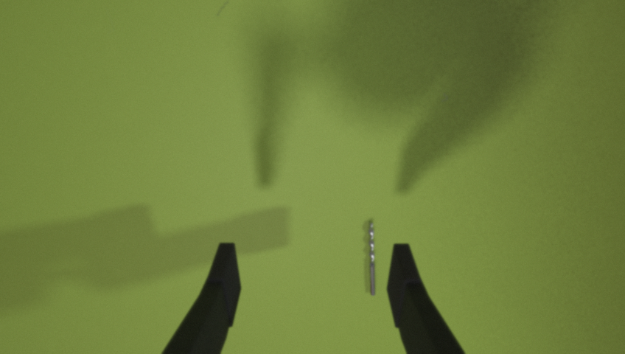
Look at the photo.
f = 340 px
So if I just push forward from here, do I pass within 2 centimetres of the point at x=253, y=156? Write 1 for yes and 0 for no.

0

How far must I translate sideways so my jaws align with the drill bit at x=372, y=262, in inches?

Right: 1.3 inches

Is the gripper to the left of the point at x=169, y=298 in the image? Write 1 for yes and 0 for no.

0

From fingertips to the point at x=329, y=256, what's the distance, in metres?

0.059 metres

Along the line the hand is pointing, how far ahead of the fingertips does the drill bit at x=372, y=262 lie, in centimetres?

4.2 centimetres

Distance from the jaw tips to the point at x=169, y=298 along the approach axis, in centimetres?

5.0 centimetres

